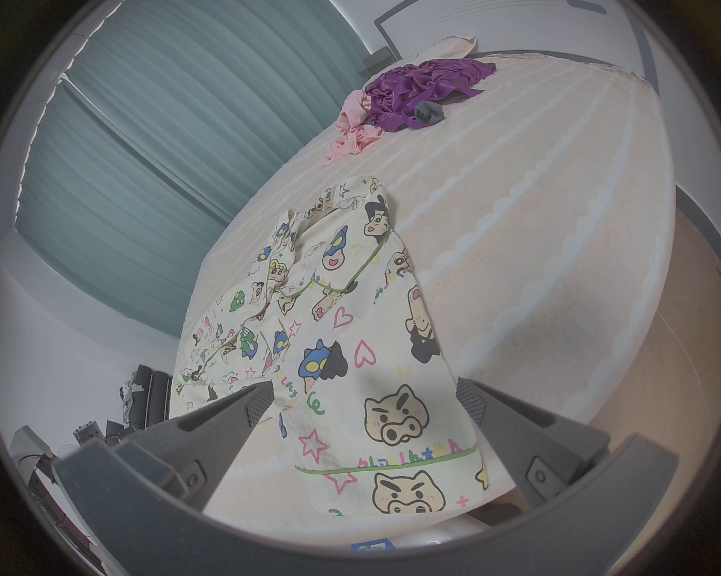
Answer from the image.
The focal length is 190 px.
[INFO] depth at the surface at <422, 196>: 22.5 cm
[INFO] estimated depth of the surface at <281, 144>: 118.3 cm
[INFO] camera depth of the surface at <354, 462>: 11.6 cm
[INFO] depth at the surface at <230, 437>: 5.1 cm
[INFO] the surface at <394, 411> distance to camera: 12.6 cm
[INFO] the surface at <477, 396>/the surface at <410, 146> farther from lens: The surface at <410, 146>
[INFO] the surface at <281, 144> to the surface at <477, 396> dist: 170.2 cm
